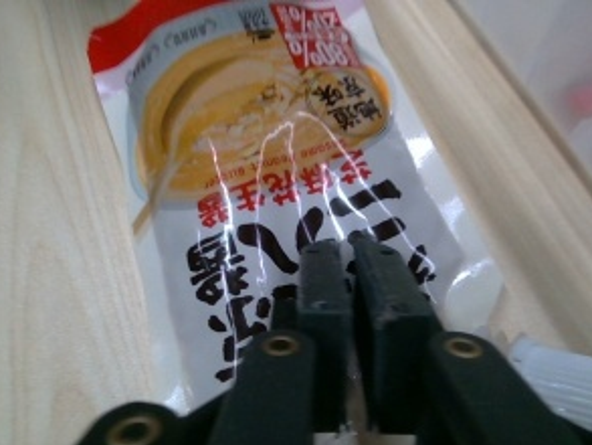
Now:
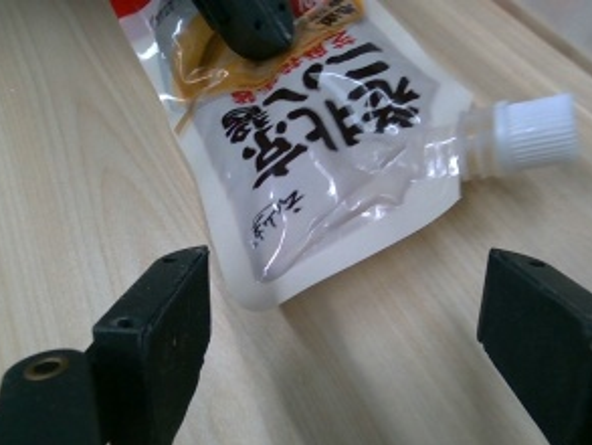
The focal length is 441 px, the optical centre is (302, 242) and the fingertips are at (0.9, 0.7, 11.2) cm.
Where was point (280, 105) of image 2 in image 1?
[263, 261]
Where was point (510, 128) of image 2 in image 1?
[532, 375]
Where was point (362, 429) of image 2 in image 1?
out of view
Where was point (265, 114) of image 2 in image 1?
[241, 263]
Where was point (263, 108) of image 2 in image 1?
[238, 245]
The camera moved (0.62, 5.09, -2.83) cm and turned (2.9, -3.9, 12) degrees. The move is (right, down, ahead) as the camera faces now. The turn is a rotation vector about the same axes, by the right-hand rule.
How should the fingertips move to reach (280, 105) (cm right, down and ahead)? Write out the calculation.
Same point in image 1: (263, 261)
Lens distortion: small
Without the rotation = (263, 261) rotated by (-2.9, 3.9, -12) degrees = (300, 288)
Disparity in y = 288 - 105 = 183 px
Pixels from centre = 288 - 242 = 46 px
Depth = (focal length · move down - pixels from centre · move ahead) / disparity = (441 · 5.09 - 46 · (-2.83)) / 183 = (2244.69 - (-130.18)) / 183 = 2374.87 / 183 = 13.0 cm
Right of the camera = (x - centre x) · depth / focal length = (280 - 302) · 13.0 / 441 = -0.6 cm
Down from the camera = (y - centre y) · depth / focal length = (105 - 242) · 13.0 / 441 = -4.0 cm
From the fingertips = (right, down, depth) - fingertips = (-0.6, -4.0, 13.0) - (0.9, 0.7, 11.2) = (-1.5, -4.7, 1.8) cm
Is that point where the fingertips would close? no
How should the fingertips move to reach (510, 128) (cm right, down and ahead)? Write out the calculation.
Same point in image 1: (532, 375)
Lens distortion: small
Without the rotation = (532, 375) rotated by (-2.9, 3.9, -12) degrees = (602, 348)
Disparity in y = 348 - 128 = 220 px
Pixels from centre = 348 - 242 = 106 px
Depth = (focal length · move down - pixels from centre · move ahead) / disparity = (441 · 5.09 - 106 · (-2.83)) / 220 = (2244.69 - (-299.98)) / 220 = 2544.67 / 220 = 11.6 cm
Right of the camera = (x - centre x) · depth / focal length = (510 - 302) · 11.6 / 441 = 5.5 cm
Down from the camera = (y - centre y) · depth / focal length = (128 - 242) · 11.6 / 441 = -3.0 cm
From the fingertips = (right, down, depth) - fingertips = (5.5, -3.0, 11.6) - (0.9, 0.7, 11.2) = (4.6, -3.7, 0.4) cm
Is that point where the fingertips would close? no
